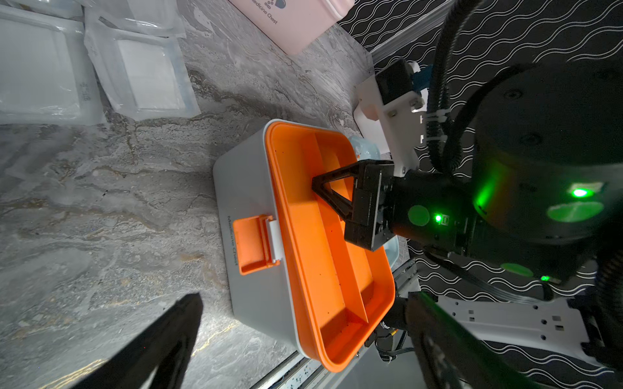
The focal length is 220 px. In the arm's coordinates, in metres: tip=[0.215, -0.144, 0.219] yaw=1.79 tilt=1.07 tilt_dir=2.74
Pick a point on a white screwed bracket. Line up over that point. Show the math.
White screwed bracket: at (394, 114)
Where the gripper would land: (162, 280)
Error right in the image: about 0.102 m
Error up in the image: about 0.138 m
Image right, in the arm's axes = (cos(yaw), sin(yaw)) = (cos(1.79), sin(1.79)) = (-0.217, 0.976)
Image up, in the arm's axes = (-sin(yaw), cos(yaw)) = (-0.976, -0.217)
Move = error right * image right + error up * image up = 0.102 * (-0.217, 0.976) + 0.138 * (-0.976, -0.217) = (-0.157, 0.070) m
Target = tip + move = (0.215, -0.144) + (-0.157, 0.070) = (0.058, -0.074) m
Length of the move = sqrt((-0.157)^2 + 0.070^2) = 0.172 m
Already lined up (within 0.02 m)? 0.172 >= 0.02, so no
